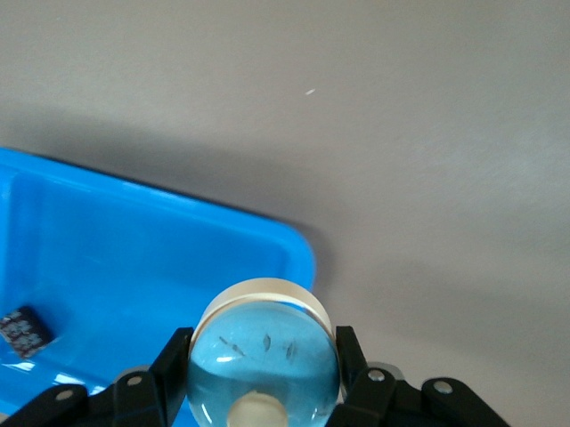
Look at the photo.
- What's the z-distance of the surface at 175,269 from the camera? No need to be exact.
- 32 cm
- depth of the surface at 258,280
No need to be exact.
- 14 cm
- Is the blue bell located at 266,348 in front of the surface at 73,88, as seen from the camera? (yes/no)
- yes
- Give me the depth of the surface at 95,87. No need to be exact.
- 30 cm
